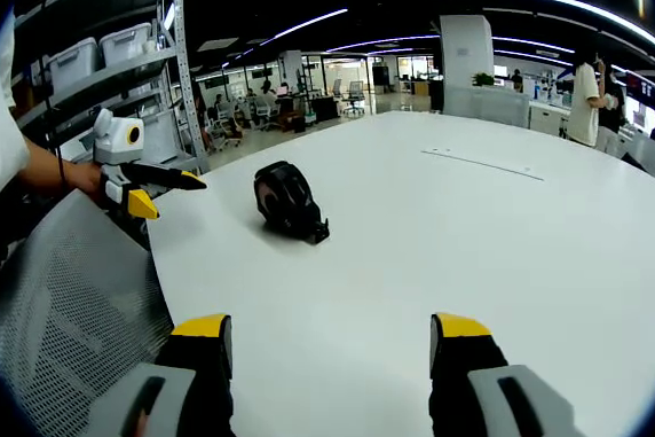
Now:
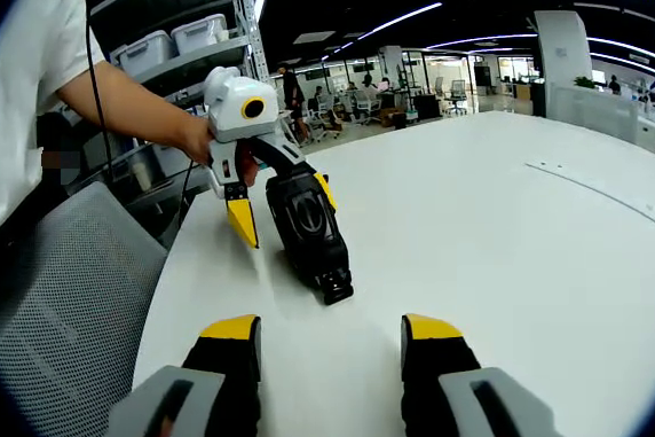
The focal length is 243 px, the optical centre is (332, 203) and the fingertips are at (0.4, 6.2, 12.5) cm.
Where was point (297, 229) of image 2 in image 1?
[291, 200]
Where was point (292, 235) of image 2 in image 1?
[285, 205]
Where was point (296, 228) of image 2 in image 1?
[291, 199]
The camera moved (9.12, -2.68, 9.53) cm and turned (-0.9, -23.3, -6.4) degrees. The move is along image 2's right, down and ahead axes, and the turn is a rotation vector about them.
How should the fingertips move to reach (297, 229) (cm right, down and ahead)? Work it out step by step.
Match in image 1: (291, 200)
Lens distortion: small
Without the rotation = (291, 200) rotated by (0.9, 23.3, 6.4) degrees = (392, 197)
Disparity in x = 392 − 297 = 95 px
Pixels from centre = 392 − 332 = 60 px
Depth = (focal length × move right − pixels from centre × move ahead) / disparity = (243 × 9.12 − 60 × 9.53) / 95 = (2216.16 − 571.8) / 95 = 1644.36 / 95 = 17.3 cm
Right of the camera = (x − centre x) × depth / focal length = (297 − 332) × 17.3 / 243 = -2.5 cm
Down from the camera = (y − centre y) × depth / focal length = (229 − 203) × 17.3 / 243 = 1.9 cm
Offset = (right, down, depth) − fingertips = (-2.5, 1.9, 17.3) − (0.4, 6.2, 12.5) = (-2.9, -4.3, 4.8) cm
Between the fingers? no
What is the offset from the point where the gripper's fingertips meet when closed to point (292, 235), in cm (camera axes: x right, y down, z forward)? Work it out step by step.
Match in image 1: (285, 205)
Lens distortion: small
Without the rotation = (285, 205) rotated by (0.9, 23.3, 6.4) degrees = (385, 201)
Disparity in x = 385 − 292 = 93 px
Pixels from centre = 385 − 332 = 53 px
Depth = (focal length × move right − pixels from centre × move ahead) / disparity = (243 × 9.12 − 53 × 9.53) / 93 = (2216.16 − 505.09) / 93 = 1711.07 / 93 = 18.4 cm
Right of the camera = (x − centre x) × depth / focal length = (292 − 332) × 18.4 / 243 = -3.0 cm
Down from the camera = (y − centre y) × depth / focal length = (235 − 203) × 18.4 / 243 = 2.4 cm
Offset = (right, down, depth) − fingertips = (-3.0, 2.4, 18.4) − (0.4, 6.2, 12.5) = (-3.4, -3.8, 5.9) cm
Between the fingers? no
